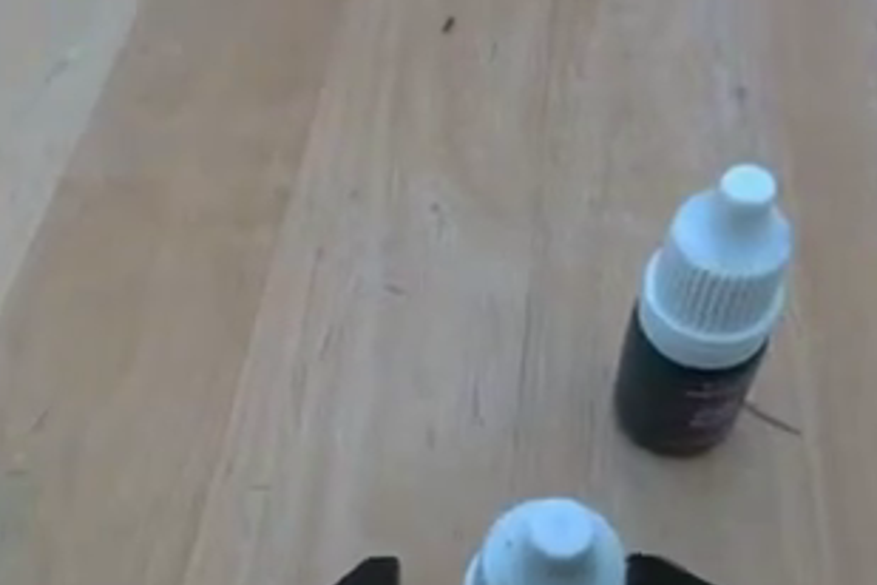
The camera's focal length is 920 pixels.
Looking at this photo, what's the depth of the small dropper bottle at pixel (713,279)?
Approximately 0.112 m
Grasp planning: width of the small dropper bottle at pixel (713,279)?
Approximately 0.017 m
